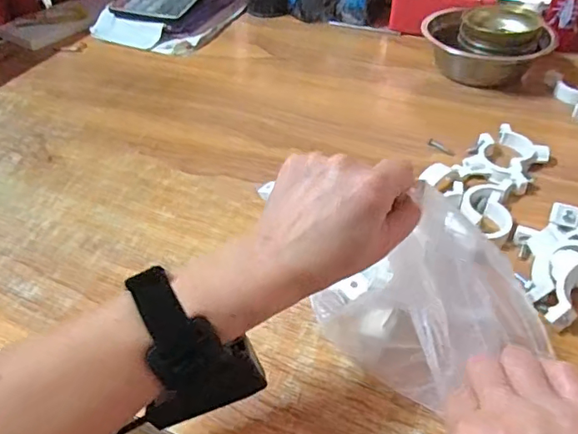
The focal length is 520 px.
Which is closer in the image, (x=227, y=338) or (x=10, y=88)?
(x=227, y=338)

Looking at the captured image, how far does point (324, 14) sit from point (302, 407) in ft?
2.252

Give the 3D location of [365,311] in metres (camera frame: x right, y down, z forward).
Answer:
(0.053, 0.066, 0.369)

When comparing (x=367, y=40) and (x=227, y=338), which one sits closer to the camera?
(x=227, y=338)

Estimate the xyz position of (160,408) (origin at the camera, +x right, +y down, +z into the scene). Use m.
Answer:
(-0.075, 0.111, 0.301)

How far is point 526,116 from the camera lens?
2.155 feet

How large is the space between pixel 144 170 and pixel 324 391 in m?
0.320

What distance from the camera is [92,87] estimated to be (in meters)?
0.721

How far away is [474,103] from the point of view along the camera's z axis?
2.257 ft

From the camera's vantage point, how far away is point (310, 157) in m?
0.304

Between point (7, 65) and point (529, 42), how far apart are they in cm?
76.0

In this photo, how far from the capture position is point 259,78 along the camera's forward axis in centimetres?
72.3

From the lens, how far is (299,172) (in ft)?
0.984

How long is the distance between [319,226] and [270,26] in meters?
0.667

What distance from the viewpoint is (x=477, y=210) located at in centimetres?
50.5

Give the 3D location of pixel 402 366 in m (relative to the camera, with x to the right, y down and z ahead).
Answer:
(0.075, 0.099, 0.353)

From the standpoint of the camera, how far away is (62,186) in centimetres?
55.1

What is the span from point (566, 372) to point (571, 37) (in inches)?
26.03

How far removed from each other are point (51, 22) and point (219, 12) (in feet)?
0.969

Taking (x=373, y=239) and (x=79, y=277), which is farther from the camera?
(x=79, y=277)

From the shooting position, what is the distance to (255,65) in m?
0.749

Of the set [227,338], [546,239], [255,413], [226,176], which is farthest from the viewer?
[226,176]

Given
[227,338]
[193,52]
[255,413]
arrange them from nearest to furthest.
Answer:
[227,338]
[255,413]
[193,52]
